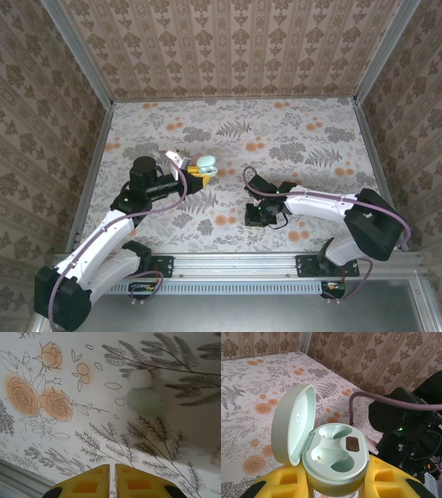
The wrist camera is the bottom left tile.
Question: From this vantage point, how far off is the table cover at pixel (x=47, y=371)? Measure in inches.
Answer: 4.2 inches.

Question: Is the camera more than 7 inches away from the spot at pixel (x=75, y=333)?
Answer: Nope.

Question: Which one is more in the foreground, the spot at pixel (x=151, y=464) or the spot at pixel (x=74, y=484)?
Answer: The spot at pixel (x=74, y=484).

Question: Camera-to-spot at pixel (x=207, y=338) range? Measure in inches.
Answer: 2.5 inches.

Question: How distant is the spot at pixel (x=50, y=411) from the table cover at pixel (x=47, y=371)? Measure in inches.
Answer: 1.4 inches.

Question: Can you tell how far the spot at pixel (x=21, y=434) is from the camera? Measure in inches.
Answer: 6.4 inches.

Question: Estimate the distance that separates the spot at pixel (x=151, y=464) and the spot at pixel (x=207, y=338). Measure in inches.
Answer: 3.3 inches.

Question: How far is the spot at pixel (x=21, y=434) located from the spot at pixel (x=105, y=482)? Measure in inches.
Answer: 5.4 inches.

